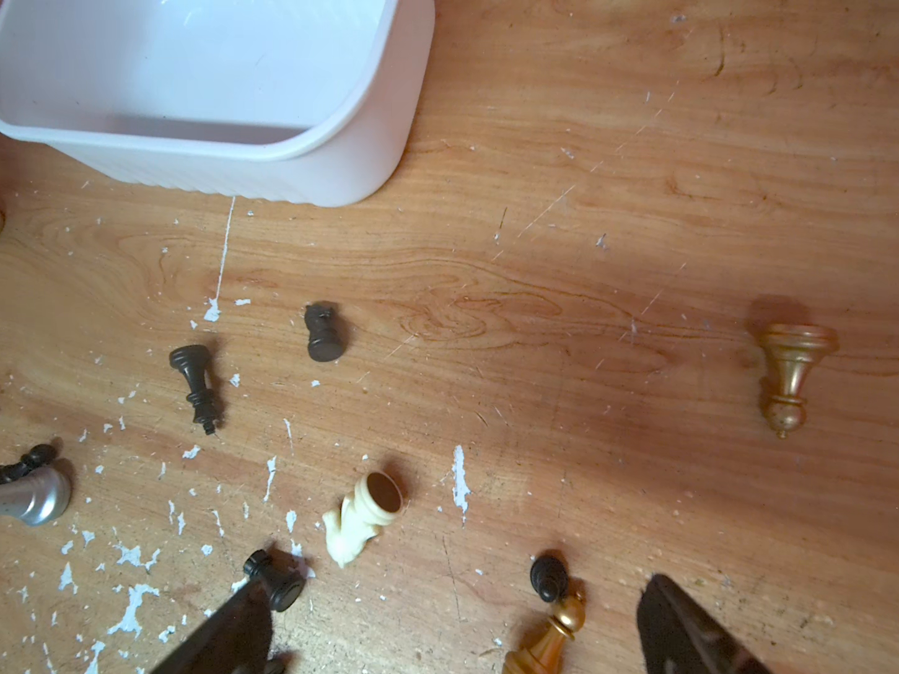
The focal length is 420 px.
Does a leftward nudge carry the white storage box at [258, 99] toward the centre or away from the centre of the image? Away from the centre.
If arms enter from the left and right edges of the photo and the nearer arm always does the grasp, should the right arm take the white storage box at [258, 99]? No.
